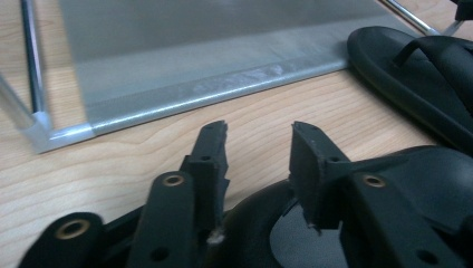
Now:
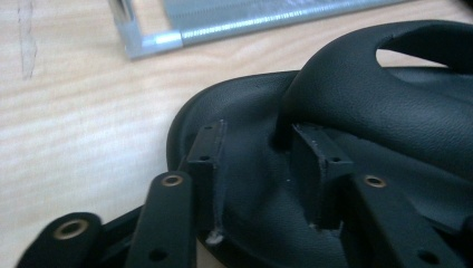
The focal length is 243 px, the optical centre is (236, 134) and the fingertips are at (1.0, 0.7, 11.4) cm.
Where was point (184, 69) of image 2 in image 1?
[96, 158]
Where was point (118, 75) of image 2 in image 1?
[23, 169]
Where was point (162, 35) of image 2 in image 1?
[71, 128]
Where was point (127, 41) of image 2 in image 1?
[31, 140]
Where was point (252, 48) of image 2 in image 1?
[166, 132]
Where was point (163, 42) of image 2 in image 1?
[72, 135]
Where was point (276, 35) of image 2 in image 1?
[190, 117]
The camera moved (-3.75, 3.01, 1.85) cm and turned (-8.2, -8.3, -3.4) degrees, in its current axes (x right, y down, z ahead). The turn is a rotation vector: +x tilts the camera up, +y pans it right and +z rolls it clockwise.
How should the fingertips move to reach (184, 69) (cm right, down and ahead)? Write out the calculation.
Same point in image 1: (96, 158)
Lens distortion: small
Corrected for the turn = (96, 158) rotated by (8.2, 8.3, 3.4) degrees = (140, 116)
Parallax in y = 116 - 69 = 47 px
Pixels from centre = 116 - 134 = -18 px
Depth = (focal length × move down - pixels from centre × move ahead) / parallax = (243 × 3.01 - (-18) × 1.85) / 47 = (731.43 - (-33.3)) / 47 = 764.73 / 47 = 16.3 cm
Right of the camera = (x - centre x) × depth / focal length = (184 - 236) × 16.3 / 243 = -3.5 cm
Down from the camera = (y - centre y) × depth / focal length = (69 - 134) × 16.3 / 243 = -4.4 cm
From the fingertips = (right, down, depth) - fingertips = (-3.5, -4.4, 16.3) - (1.0, 0.7, 11.4) = (-4.5, -5.1, 4.9) cm
Between the fingers? no
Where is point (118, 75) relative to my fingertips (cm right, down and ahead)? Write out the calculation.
Same point in image 1: (23, 169)
Lens distortion: small
Corrected for the turn = (23, 169) rotated by (8.2, 8.3, 3.4) degrees = (79, 122)
Parallax in y = 122 - 75 = 47 px
Pixels from centre = 122 - 134 = -12 px
Depth = (focal length × move down - pixels from centre × move ahead) / parallax = (243 × 3.01 - (-12) × 1.85) / 47 = (731.43 - (-22.2)) / 47 = 753.63 / 47 = 16.0 cm
Right of the camera = (x - centre x) × depth / focal length = (118 - 236) × 16.0 / 243 = -7.8 cm
Down from the camera = (y - centre y) × depth / focal length = (75 - 134) × 16.0 / 243 = -3.9 cm
From the fingertips = (right, down, depth) - fingertips = (-7.8, -3.9, 16.0) - (1.0, 0.7, 11.4) = (-8.8, -4.6, 4.6) cm
Between the fingers? no
